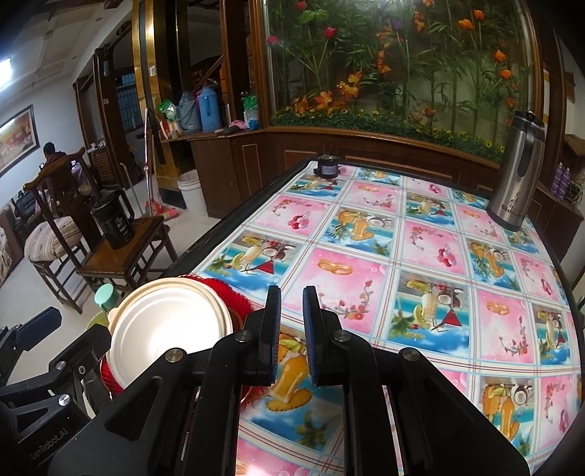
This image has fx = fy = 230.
Weighing the white plate at (168,325) against the spot at pixel (265,133) for camera distance, the nearer is the white plate at (168,325).
From the spot at pixel (265,133) to the spot at pixel (242,220) it is 112.7 centimeters.
The extra depth of the spot at pixel (358,192) over the spot at pixel (333,218) is 8.3 centimeters.
